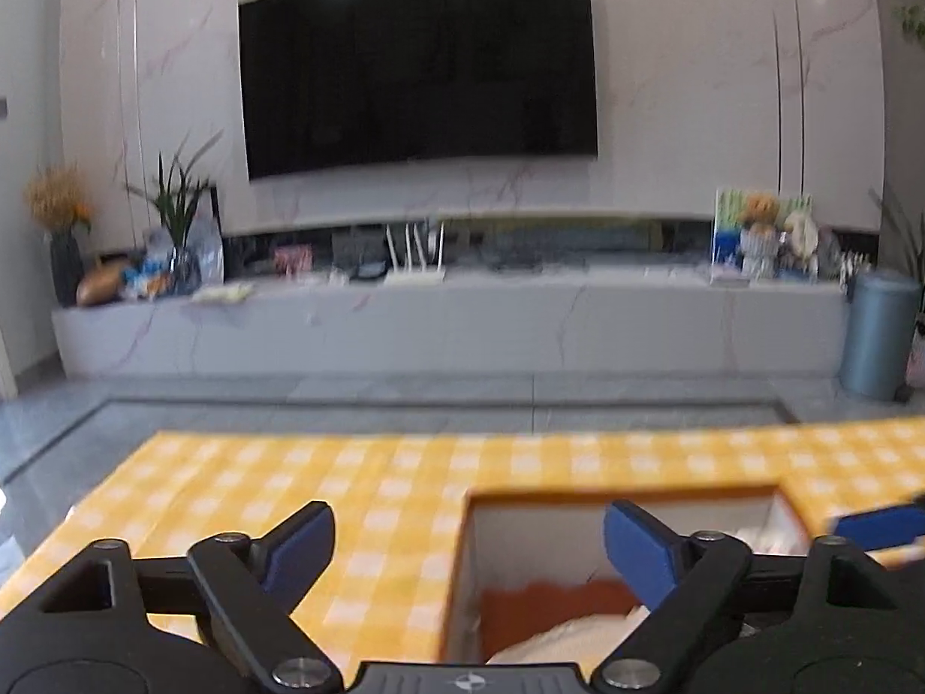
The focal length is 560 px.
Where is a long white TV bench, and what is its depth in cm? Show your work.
Position in the image: (452, 326)
Edge pixels: (451, 276), (451, 372)
Size in the image = 372 - 276 = 96 px
Actual size ~ 31.4 cm
Depth = focal length * actual size / size in the image = 560 * 31.4 / 96 = 183.2 cm
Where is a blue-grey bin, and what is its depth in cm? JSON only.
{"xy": [880, 333], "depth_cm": 142.8}
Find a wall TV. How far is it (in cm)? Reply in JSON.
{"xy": [418, 63], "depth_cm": 160.1}
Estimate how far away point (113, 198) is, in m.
1.957
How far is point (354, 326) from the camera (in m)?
1.821
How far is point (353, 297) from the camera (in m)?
1.786
